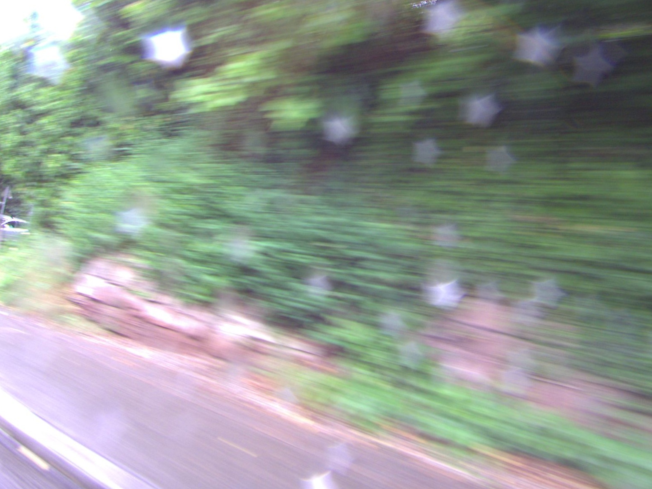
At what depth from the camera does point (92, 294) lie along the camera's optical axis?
17.9 ft

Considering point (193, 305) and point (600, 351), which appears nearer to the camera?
point (600, 351)

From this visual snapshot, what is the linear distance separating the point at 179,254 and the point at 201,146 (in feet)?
6.35

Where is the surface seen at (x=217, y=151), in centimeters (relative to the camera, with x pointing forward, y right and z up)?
(540, -139, 114)

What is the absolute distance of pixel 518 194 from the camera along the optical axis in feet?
11.0

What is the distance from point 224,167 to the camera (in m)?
4.80

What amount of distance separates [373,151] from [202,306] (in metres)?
2.45

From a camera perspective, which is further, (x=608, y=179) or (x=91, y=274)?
(x=91, y=274)

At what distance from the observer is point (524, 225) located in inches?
133

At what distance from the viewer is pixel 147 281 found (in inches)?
197

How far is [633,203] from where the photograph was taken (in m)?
3.00

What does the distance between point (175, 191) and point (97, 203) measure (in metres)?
1.69

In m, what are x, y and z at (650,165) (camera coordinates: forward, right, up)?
(2.99, 2.35, 0.55)

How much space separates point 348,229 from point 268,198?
0.90 meters

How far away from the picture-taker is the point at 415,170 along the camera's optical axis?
4.09m

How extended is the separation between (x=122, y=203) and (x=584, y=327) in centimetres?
514

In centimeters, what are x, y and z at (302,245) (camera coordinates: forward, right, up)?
(426, -24, -1)

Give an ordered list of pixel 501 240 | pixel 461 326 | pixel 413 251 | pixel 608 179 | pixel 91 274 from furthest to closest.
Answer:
pixel 91 274 > pixel 413 251 > pixel 461 326 > pixel 501 240 > pixel 608 179

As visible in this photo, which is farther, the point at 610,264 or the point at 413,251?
the point at 413,251

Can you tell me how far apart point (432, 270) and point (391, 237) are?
0.78 m

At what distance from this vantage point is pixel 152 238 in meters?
4.88

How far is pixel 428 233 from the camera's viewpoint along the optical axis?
12.6 ft

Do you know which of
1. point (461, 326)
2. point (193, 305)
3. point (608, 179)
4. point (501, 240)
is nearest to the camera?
point (608, 179)
